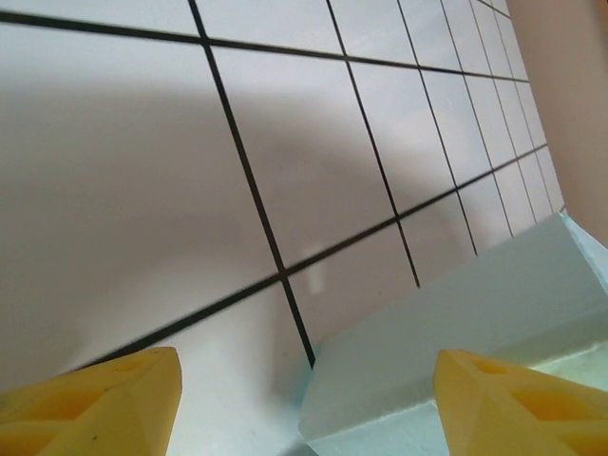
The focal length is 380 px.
The point at 271,68 and the point at 37,266: distance?
A. 3.1 inches
B. 5.0 inches
C. 8.2 inches
D. 1.9 inches
B.

What's the length of the vector from the point at 76,440 to the point at 334,426?
A. 3.5 inches
B. 6.9 inches
A.

Looking at this photo, is the point at 334,426 or the point at 271,68 farther from where the picture was taken?
A. the point at 334,426
B. the point at 271,68
B.

Which object lies further away from the lens, the point at 28,415 or the point at 37,266?
A. the point at 37,266
B. the point at 28,415
A.

Estimate, in the real 3D scene, the distance from the point at 103,327 to the point at 203,141.
A. 2.9 inches
B. 1.8 inches
A.

How far is the point at 203,141 beyond the point at 76,440 as seen from the camera?
A. 5.6 inches
B. 9.2 inches
C. 3.4 inches
C.

